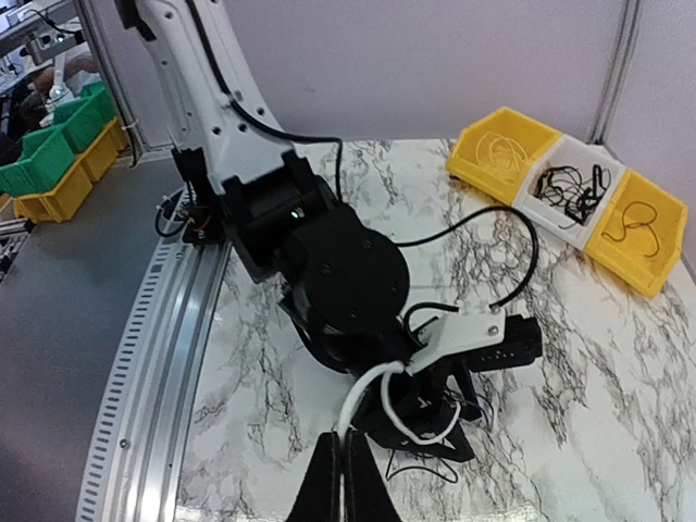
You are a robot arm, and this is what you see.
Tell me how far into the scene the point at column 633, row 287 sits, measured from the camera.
It's about 0.406 m away.
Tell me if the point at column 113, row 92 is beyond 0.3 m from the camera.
yes
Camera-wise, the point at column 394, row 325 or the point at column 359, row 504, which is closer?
The point at column 359, row 504 is closest.
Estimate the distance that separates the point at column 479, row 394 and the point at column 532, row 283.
It's about 0.169 m.
